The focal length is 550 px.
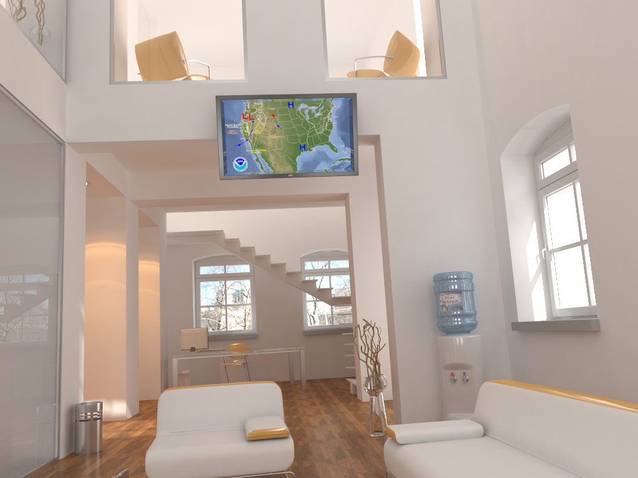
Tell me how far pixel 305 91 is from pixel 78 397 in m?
3.86

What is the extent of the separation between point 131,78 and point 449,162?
3380 mm

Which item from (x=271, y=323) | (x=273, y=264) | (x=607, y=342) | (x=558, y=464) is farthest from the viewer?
(x=271, y=323)

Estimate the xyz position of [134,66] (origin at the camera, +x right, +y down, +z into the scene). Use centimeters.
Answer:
(-190, -177, 567)

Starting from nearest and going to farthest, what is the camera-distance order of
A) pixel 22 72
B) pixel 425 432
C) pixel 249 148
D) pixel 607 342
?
1. pixel 425 432
2. pixel 607 342
3. pixel 22 72
4. pixel 249 148

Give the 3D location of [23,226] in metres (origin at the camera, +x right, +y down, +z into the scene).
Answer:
(-2.40, -0.10, 4.50)

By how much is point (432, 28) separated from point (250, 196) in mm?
3452

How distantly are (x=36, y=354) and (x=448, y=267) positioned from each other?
12.6ft

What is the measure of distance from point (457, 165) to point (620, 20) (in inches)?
92.2

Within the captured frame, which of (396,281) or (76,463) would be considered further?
(396,281)

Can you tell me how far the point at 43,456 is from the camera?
15.4 feet

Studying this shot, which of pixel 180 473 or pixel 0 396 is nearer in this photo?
pixel 180 473

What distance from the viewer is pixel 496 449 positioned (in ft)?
9.43

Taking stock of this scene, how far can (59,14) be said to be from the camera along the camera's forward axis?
5.49 metres

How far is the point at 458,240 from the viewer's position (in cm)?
561

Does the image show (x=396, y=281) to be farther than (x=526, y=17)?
Yes

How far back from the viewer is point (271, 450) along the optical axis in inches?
137

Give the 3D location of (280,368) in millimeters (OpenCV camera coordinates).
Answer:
(-810, 2690, 11498)

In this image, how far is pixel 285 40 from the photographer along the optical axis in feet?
19.1

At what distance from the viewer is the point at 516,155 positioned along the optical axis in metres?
5.47

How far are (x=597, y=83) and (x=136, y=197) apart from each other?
6.11 m

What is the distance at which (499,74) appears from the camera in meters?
5.41

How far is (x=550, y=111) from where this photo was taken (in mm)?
4581
